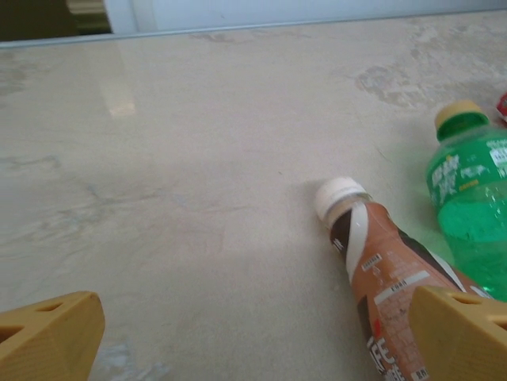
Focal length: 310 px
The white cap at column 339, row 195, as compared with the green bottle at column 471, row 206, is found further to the left in the image.
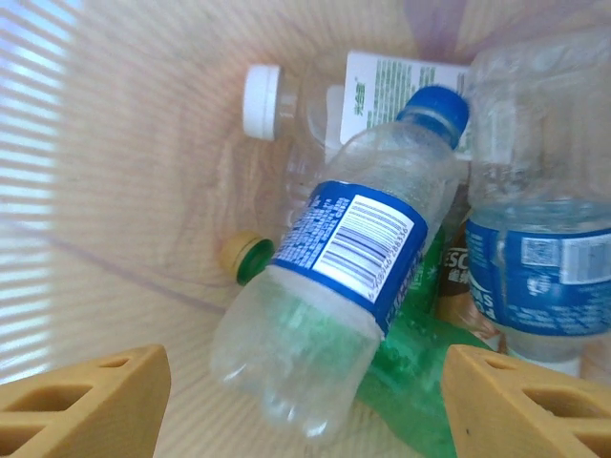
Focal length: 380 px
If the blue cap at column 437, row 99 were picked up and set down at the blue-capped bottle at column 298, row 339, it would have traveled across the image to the left.
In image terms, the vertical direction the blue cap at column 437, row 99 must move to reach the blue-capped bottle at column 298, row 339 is down.
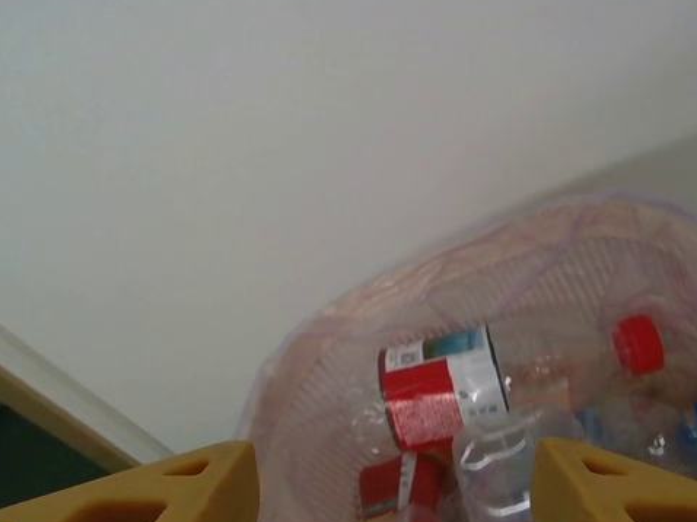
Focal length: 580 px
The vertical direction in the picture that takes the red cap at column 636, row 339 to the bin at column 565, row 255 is up.
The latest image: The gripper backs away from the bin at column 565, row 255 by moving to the left.
